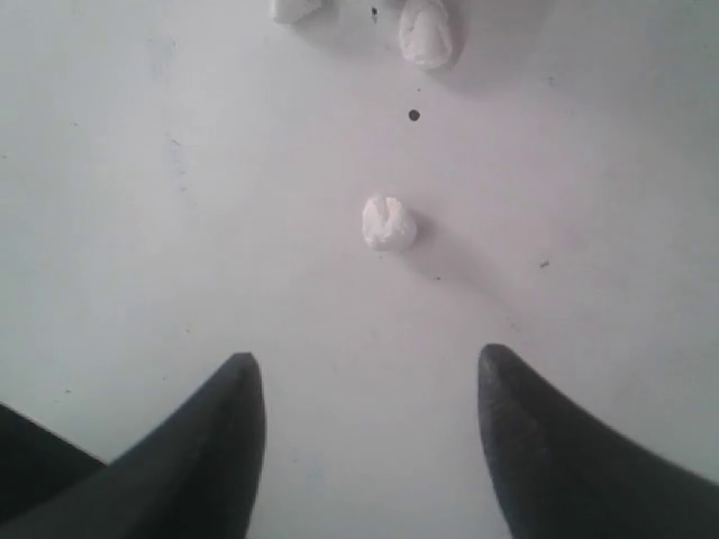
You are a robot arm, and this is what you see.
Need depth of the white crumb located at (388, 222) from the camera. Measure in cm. 20.1cm from the camera.
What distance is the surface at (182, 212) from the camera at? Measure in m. 0.229m or so.
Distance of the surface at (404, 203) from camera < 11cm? No.
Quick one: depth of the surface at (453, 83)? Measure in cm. Estimated at 21.0cm.
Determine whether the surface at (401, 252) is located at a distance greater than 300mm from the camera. No.
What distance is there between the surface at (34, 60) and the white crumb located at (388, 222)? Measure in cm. I'd say 17.0cm.
